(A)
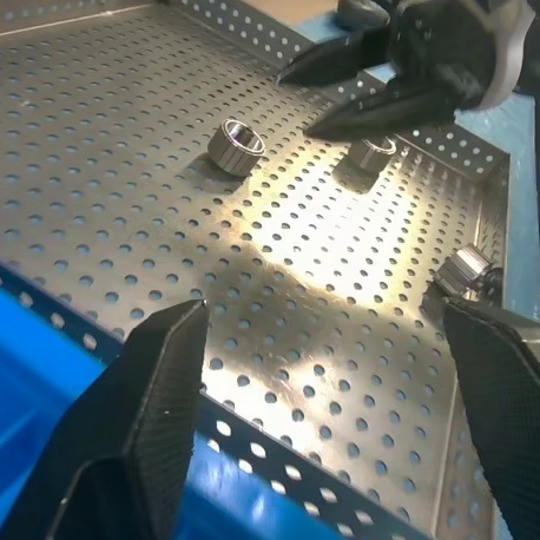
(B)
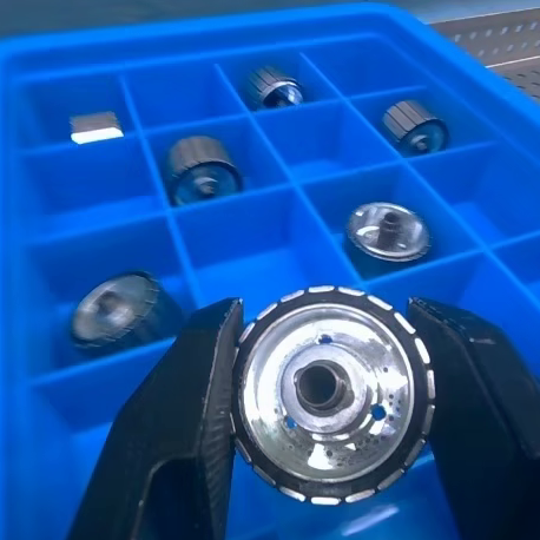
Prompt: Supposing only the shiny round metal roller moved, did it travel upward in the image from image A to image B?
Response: No

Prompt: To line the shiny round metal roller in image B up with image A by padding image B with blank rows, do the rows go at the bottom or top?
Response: Bottom

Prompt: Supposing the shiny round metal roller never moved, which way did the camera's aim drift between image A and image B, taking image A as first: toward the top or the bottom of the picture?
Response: The top

